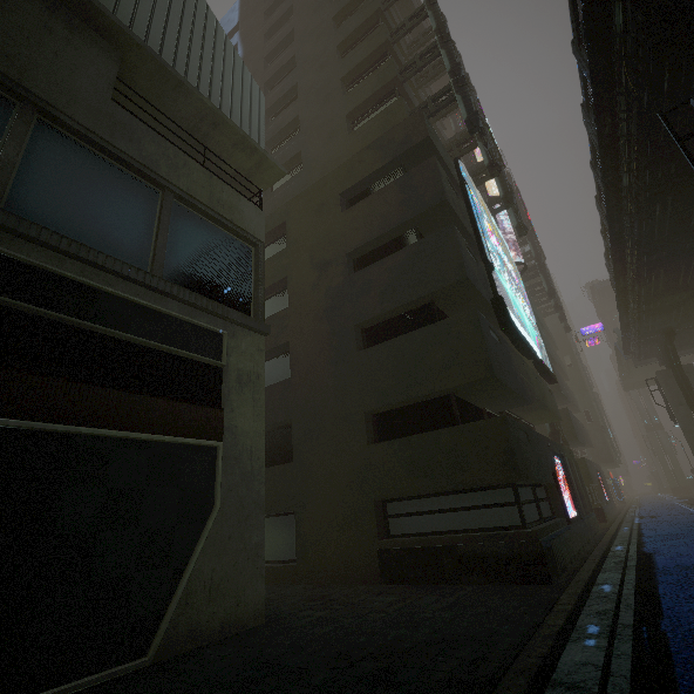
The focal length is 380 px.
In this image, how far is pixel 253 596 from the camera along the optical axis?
707 cm

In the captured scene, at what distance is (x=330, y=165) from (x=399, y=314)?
33.8ft

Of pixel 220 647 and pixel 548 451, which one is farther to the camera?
pixel 548 451

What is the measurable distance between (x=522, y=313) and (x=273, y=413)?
455 inches

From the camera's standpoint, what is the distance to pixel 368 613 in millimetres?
6909

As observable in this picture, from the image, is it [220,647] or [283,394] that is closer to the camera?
[220,647]

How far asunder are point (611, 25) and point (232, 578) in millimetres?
14830

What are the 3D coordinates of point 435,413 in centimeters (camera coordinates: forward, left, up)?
(1058, -250, -186)

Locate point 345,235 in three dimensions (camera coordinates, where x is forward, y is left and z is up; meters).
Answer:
(14.23, 0.06, 4.26)

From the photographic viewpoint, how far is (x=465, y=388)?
10.2m

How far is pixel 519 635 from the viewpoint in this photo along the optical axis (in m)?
4.92

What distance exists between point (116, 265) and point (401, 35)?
19.7 meters

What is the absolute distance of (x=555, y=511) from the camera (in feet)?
37.4

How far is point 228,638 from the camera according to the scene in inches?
250

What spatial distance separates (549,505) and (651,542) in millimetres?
4022

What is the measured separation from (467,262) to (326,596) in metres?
9.73

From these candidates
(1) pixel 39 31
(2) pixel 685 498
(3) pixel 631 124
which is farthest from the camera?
(2) pixel 685 498

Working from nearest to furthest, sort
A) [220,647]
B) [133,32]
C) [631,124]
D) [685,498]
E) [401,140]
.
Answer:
[220,647] < [133,32] < [631,124] < [401,140] < [685,498]

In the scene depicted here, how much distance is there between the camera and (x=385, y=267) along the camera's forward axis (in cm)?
1257

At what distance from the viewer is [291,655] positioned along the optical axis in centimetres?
515

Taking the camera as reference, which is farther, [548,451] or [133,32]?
[548,451]

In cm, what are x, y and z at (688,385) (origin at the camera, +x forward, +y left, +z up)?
(2524, -2332, -258)

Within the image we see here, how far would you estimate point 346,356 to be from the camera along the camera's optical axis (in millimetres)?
12480
